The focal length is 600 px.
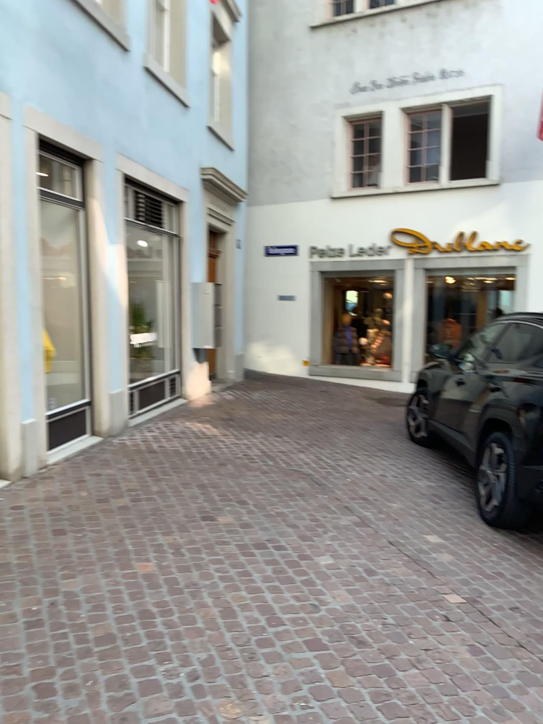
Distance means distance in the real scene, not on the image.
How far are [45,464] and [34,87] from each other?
2.91 meters

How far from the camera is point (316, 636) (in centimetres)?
269

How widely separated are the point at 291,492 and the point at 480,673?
2.32 m

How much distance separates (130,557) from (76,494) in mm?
1091

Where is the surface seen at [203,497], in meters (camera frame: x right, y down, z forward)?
(-0.50, 1.00, 4.39)

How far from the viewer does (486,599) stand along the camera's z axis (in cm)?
322

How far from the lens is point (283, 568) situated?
3340 mm

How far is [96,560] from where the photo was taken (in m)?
3.23

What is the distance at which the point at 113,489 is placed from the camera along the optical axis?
438 centimetres

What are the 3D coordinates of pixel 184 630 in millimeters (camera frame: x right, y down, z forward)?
(-388, 1182, 2629)

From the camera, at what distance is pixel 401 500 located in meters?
4.74

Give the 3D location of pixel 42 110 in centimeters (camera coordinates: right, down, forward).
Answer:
(-177, -192, 464)

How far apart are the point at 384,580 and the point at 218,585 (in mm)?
938

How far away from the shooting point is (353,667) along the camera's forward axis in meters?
2.48

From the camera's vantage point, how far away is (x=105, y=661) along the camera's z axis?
2371 millimetres

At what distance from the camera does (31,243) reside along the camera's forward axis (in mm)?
4500
